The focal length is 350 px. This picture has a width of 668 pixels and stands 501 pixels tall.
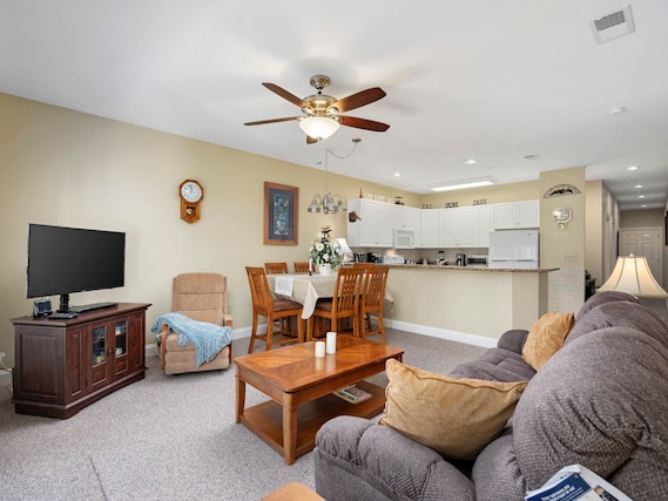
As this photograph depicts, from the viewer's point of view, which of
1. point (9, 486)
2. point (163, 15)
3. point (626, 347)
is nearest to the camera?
point (626, 347)

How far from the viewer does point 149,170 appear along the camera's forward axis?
3.92 meters

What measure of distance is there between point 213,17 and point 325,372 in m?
2.30

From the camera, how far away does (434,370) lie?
11.6ft

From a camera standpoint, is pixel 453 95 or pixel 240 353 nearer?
pixel 453 95

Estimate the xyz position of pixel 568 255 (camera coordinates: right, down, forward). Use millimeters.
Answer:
(3796, 77, 5820)

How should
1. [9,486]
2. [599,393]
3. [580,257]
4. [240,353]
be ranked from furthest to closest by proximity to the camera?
[580,257] → [240,353] → [9,486] → [599,393]

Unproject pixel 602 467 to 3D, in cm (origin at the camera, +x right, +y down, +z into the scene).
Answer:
(53, 43, 71)

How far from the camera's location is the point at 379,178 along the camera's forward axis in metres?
6.68

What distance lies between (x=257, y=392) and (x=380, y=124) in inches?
98.0

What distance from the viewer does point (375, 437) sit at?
1.16m

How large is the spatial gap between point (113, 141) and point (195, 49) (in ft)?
6.18

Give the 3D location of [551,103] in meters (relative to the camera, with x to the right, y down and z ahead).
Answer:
(2.01, -1.37, 3.33)

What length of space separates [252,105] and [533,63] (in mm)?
2340

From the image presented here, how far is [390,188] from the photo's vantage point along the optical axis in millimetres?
7497

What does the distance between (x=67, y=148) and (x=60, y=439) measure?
8.76ft

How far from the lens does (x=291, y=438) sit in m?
1.95

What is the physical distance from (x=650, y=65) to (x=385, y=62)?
1954mm

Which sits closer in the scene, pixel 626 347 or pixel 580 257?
pixel 626 347

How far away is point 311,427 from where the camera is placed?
221 centimetres

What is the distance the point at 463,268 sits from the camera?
4.62 meters

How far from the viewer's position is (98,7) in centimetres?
199
